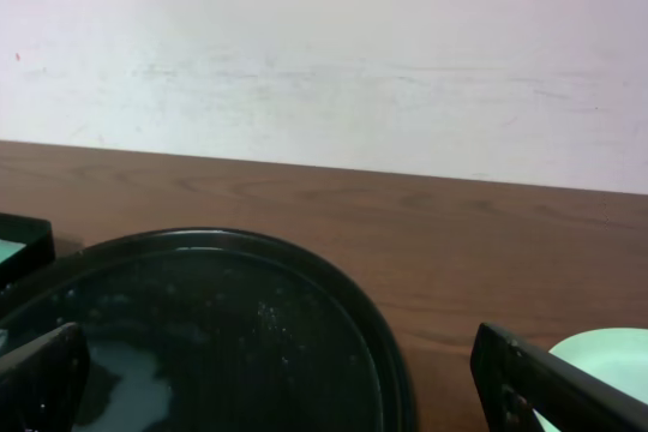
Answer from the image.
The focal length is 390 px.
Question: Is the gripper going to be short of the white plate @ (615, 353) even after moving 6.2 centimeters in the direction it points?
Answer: Yes

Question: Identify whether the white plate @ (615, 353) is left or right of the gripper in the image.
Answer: I'm going with right.

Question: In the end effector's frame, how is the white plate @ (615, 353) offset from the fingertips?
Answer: Go 24.2 centimeters to the right, 13.2 centimeters down and 13.9 centimeters forward.

